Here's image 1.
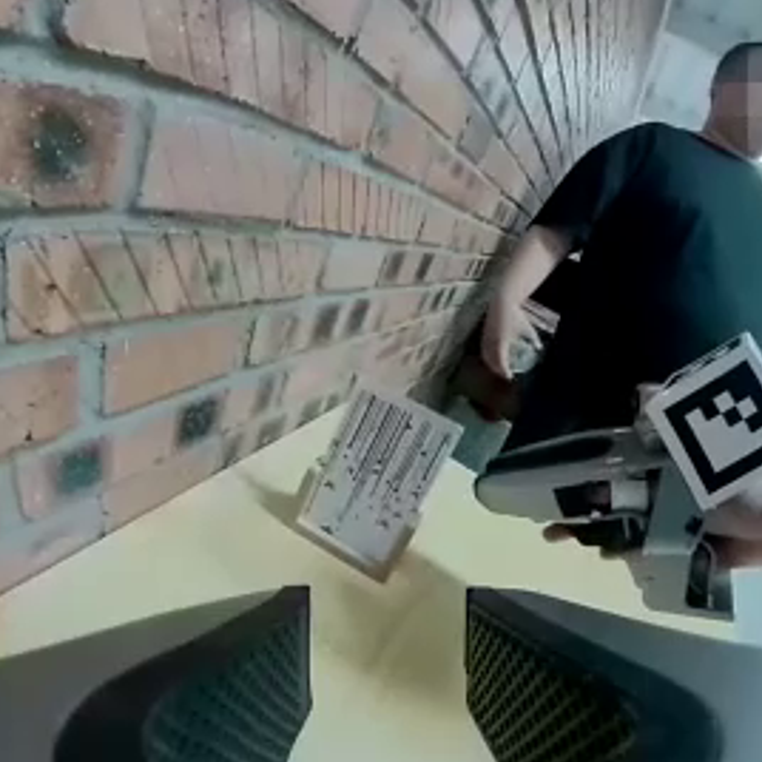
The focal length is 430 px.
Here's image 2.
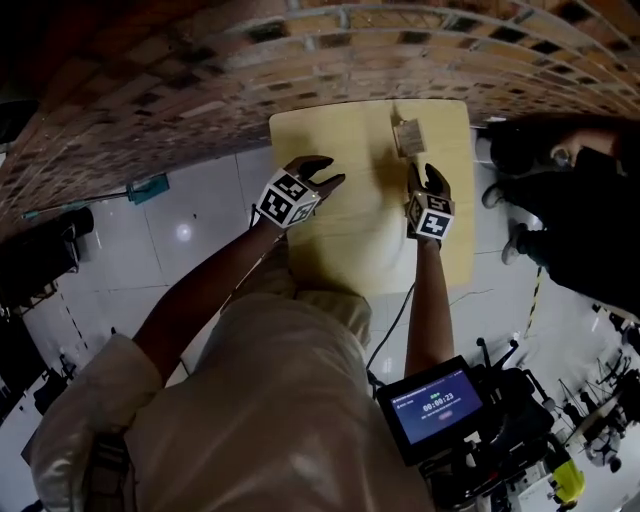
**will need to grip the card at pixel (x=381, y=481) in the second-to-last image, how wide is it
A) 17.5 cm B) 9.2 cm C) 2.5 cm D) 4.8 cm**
B) 9.2 cm

